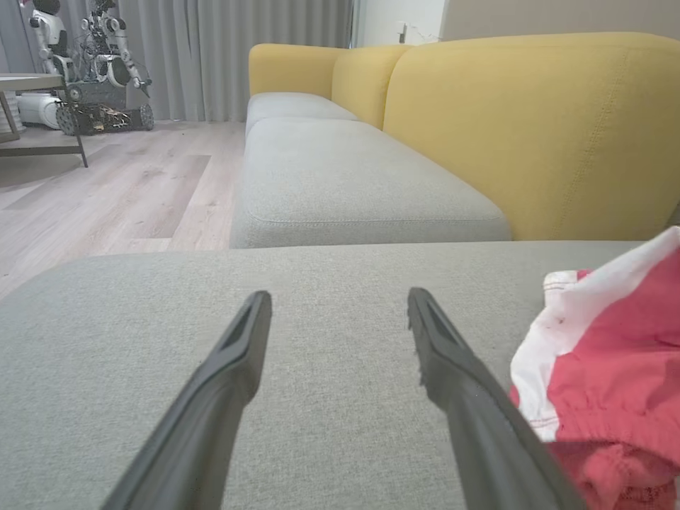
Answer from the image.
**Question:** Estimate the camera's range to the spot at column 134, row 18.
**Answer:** about 2.991 metres

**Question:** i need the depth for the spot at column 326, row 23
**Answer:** about 3.327 metres

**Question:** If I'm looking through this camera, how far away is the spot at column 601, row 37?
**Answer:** about 0.628 metres

